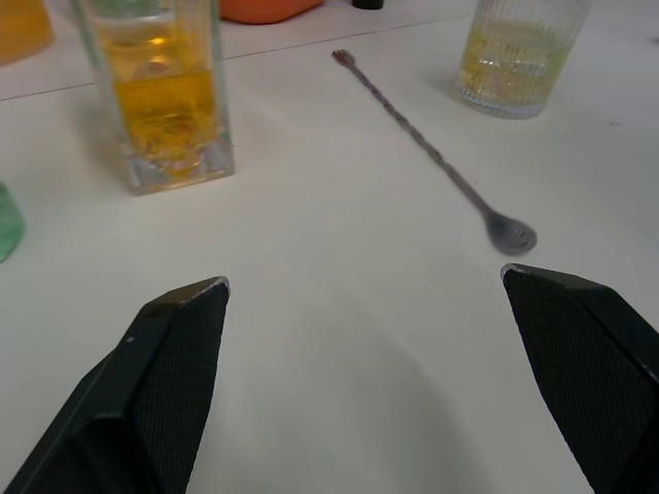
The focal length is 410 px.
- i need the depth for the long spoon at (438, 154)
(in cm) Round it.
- 25 cm.
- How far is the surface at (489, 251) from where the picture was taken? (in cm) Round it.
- 19 cm.
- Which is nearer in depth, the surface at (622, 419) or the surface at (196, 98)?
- The surface at (622, 419).
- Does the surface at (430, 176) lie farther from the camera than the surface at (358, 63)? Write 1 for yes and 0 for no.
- 0
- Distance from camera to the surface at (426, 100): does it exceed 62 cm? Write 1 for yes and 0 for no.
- 0
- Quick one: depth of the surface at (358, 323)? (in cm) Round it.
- 16 cm.
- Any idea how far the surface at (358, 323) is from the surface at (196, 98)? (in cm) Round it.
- 13 cm.
